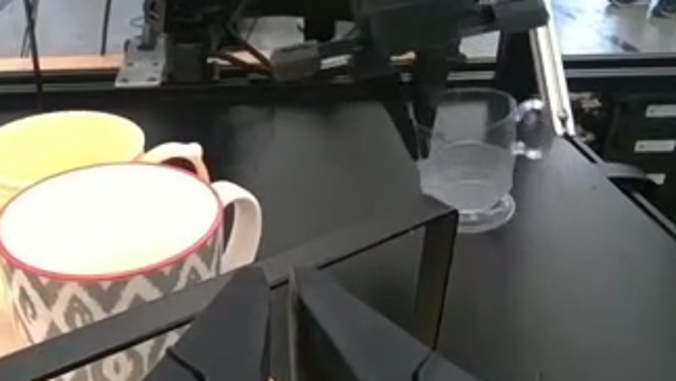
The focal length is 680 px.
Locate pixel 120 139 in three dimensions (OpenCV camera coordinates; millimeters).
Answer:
(-113, -27, 339)

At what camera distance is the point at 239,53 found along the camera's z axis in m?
0.803

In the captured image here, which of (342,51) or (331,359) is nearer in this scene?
(331,359)

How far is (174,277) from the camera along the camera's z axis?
0.729ft

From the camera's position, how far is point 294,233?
0.521 m

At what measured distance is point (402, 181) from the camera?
0.604 meters

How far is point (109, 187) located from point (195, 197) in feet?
0.119

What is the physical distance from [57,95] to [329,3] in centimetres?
44.8

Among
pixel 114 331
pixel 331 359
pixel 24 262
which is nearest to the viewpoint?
pixel 331 359

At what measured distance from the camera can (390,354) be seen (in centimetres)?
7.6

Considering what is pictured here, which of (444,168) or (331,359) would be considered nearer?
(331,359)

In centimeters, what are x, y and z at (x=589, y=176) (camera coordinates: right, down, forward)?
(20.9, -1.2, 62.4)

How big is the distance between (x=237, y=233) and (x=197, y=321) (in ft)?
0.683

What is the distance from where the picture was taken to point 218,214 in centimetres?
24.5

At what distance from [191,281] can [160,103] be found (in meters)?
0.547

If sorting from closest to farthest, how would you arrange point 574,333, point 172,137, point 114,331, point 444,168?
1. point 114,331
2. point 574,333
3. point 444,168
4. point 172,137

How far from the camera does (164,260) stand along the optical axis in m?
0.218

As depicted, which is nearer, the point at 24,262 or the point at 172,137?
the point at 24,262

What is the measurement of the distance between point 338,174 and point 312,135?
0.086 m

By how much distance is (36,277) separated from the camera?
0.691ft

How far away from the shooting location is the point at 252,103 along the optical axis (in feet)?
2.456

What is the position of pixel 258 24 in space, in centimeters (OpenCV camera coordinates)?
(-12.7, -26.1, 105.6)

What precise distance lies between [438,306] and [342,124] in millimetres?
496
